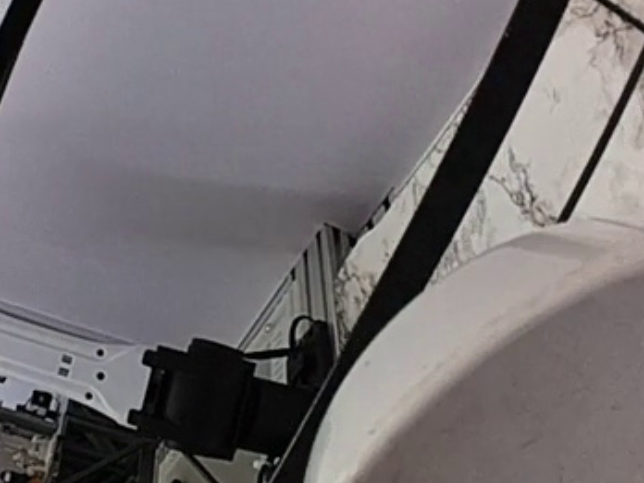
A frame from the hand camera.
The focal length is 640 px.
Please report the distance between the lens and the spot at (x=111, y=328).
76.9cm
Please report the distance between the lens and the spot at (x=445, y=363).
7.1cm
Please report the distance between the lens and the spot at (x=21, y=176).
59.4cm
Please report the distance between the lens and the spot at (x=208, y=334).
78.3cm
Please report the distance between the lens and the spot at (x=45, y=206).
62.4cm
